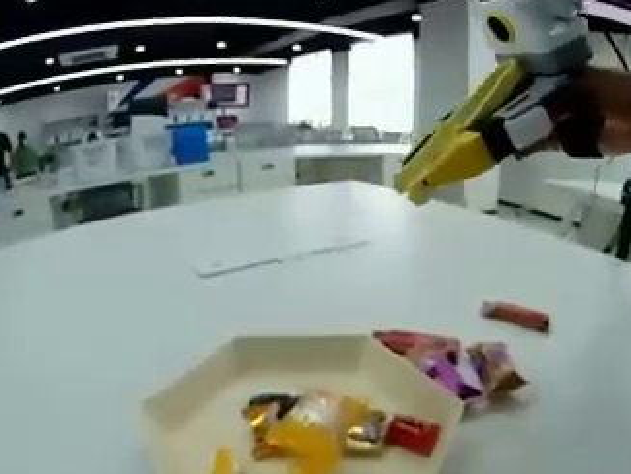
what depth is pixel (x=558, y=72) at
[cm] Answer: Roughly 24.8 cm
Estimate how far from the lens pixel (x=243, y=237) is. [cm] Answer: Roughly 76.9 cm
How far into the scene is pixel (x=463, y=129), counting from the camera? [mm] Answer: Roughly 274 mm
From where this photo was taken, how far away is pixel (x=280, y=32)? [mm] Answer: Roughly 6338 mm
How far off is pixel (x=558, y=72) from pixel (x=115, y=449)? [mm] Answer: Roughly 427 mm
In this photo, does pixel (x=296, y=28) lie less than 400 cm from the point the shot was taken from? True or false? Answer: False
